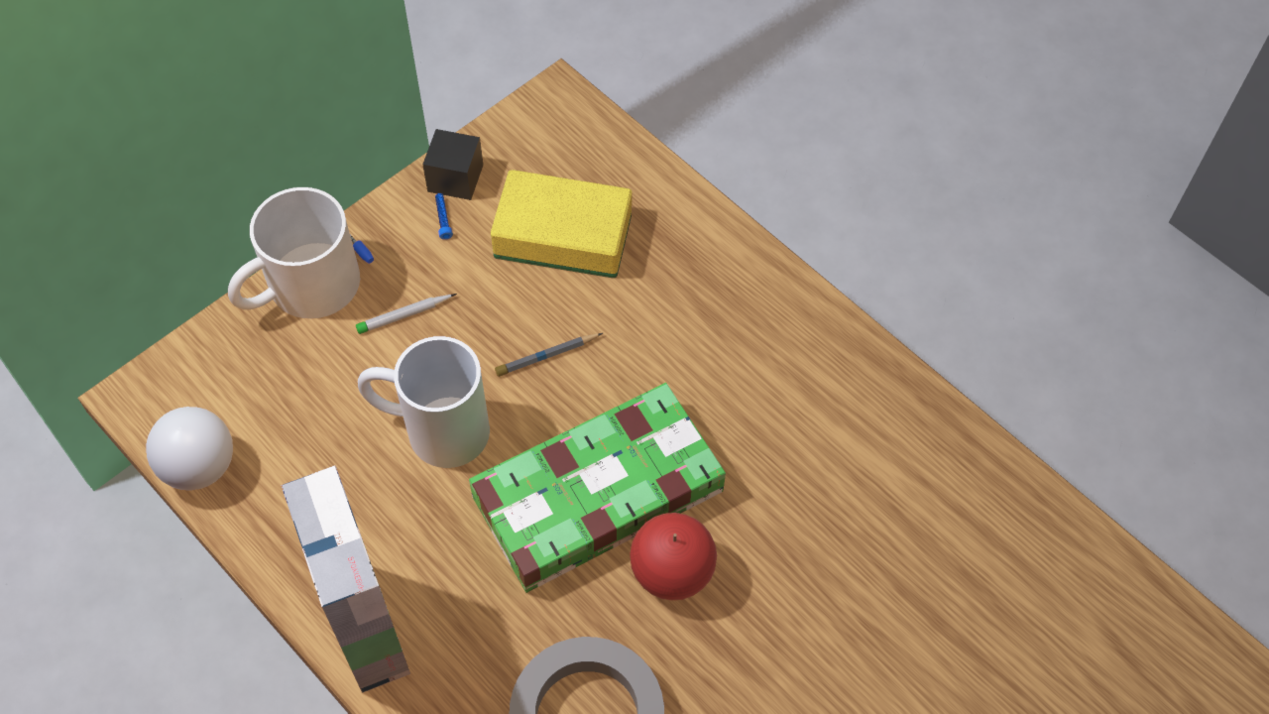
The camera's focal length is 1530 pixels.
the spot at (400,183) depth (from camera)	1.40 m
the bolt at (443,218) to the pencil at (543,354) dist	0.17 m
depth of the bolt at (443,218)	1.37 m
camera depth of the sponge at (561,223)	1.33 m
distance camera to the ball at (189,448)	1.19 m
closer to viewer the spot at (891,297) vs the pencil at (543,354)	the pencil at (543,354)
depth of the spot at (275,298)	1.32 m
